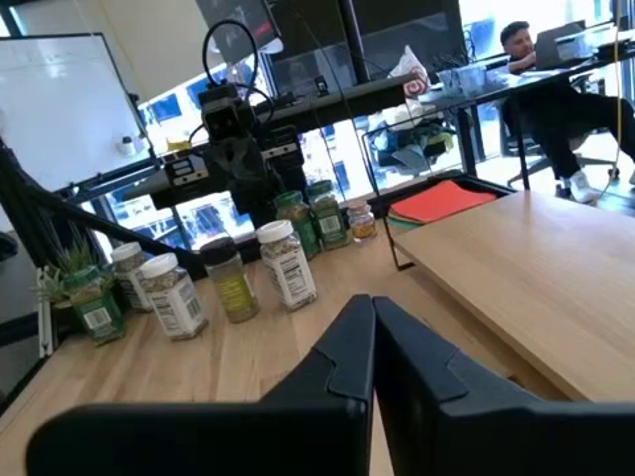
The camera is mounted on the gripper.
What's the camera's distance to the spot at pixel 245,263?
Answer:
around 769 mm
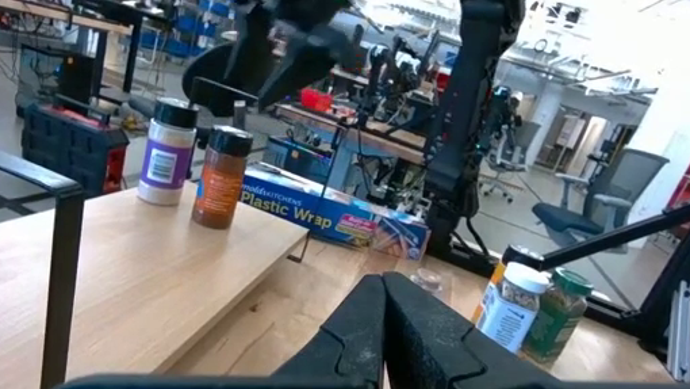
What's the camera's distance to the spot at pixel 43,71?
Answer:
around 2911 mm
